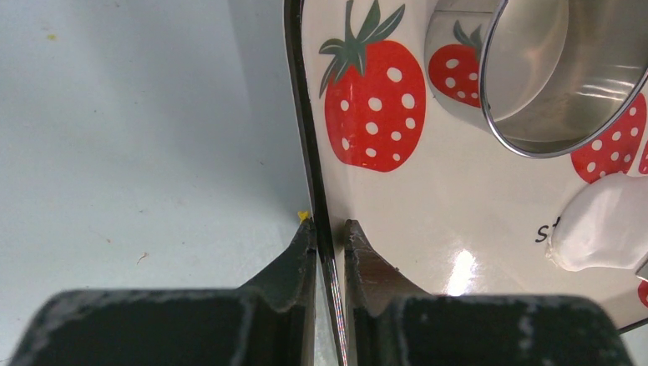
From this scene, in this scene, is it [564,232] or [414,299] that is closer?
[414,299]

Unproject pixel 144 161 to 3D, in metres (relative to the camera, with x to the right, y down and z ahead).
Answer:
(-0.061, -0.007, 0.125)

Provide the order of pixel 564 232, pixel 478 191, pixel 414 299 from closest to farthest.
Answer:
pixel 414 299 < pixel 478 191 < pixel 564 232

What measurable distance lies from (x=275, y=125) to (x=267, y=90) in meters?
0.013

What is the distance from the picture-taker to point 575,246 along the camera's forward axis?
20.0cm

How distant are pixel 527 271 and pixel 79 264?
0.731 feet

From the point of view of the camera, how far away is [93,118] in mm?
115

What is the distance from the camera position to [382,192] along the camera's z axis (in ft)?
0.503

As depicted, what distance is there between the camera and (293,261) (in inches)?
3.92

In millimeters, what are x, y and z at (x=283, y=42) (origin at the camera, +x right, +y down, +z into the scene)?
(-13, -47, 119)

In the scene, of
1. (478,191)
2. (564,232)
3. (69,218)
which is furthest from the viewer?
(564,232)

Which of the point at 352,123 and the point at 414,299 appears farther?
the point at 352,123

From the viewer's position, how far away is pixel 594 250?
0.204m

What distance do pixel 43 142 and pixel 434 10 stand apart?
135mm

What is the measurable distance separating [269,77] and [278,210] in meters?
0.053

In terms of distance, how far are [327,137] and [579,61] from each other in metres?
0.109

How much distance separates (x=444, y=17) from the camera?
0.399 ft

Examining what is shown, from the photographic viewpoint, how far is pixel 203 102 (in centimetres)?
12.1

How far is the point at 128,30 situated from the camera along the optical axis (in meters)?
0.107

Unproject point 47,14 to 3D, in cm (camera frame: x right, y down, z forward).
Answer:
(-7.6, -4.6, 10.1)

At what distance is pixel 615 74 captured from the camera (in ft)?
0.448

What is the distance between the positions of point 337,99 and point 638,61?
0.115 meters

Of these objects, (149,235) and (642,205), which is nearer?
(149,235)
